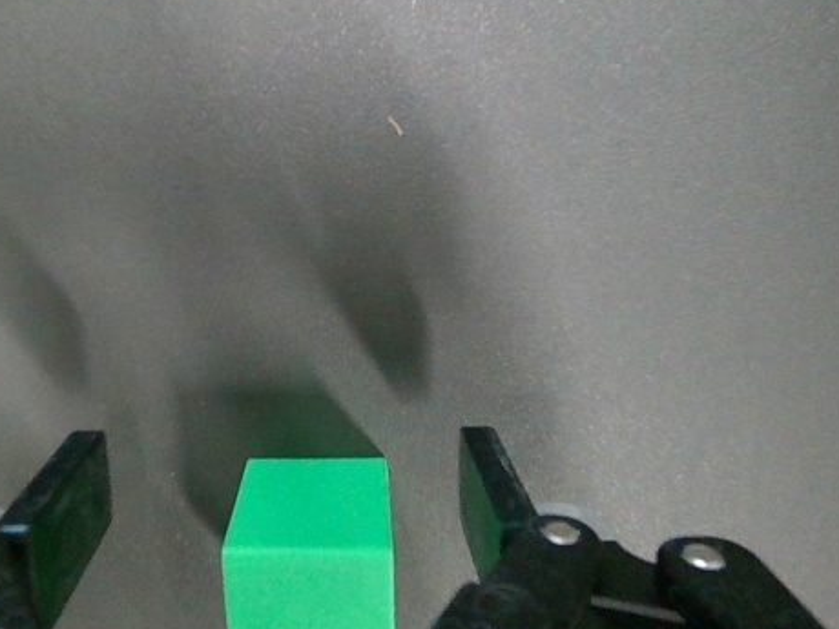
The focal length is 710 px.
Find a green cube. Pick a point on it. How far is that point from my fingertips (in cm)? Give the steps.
Where the fingertips would meet: at (286, 484), depth ≈ 16.4 cm
Green cube: at (310, 533), depth ≈ 14.3 cm
Forward = object depth − fingertip depth = 14.3 − 16.4 = -2.1 cm
Right of the fingertips ≈ 0.6 cm
Down from the fingertips ≈ 0.2 cm
Straight-line distance = √(forward² + right² + down²) = √((-2.1)² + 0.6² + 0.2²) = 2.2 cm
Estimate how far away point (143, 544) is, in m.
0.177
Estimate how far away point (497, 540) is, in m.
0.118
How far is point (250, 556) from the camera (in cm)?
13.9
